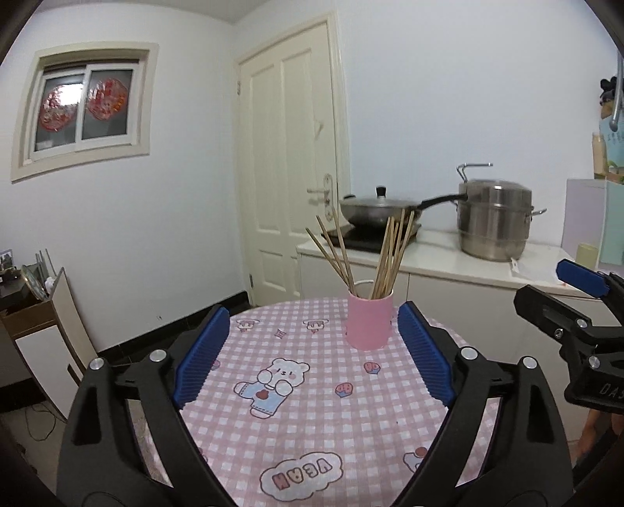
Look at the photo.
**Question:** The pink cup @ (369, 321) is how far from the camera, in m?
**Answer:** Its depth is about 0.381 meters.

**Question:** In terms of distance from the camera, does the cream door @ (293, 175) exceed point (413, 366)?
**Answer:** yes

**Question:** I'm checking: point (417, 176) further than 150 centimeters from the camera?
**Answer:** no

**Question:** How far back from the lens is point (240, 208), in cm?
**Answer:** 178.9 centimeters or so.

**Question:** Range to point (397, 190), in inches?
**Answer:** Close to 41.6 inches.

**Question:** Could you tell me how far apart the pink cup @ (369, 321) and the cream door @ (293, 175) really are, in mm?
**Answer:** Roughly 1181 millimeters.

